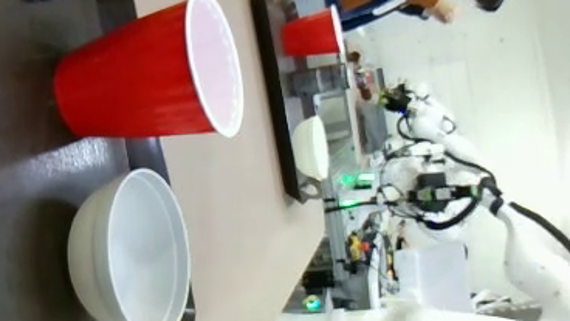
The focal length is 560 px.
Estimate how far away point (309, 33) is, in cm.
105.1
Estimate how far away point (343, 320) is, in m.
1.13
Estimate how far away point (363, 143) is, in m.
2.69
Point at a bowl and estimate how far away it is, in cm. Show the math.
Location: (310, 152)
Edges: (305, 119), (315, 179)
Apparent size = sqrt((315 - 305)**2 + (179 - 119)**2) = 61 px
True size ~ 10.9 cm
Distance from the camera = focal length * true size / apparent size = 560 * 10.9 / 61 = 100.1 cm
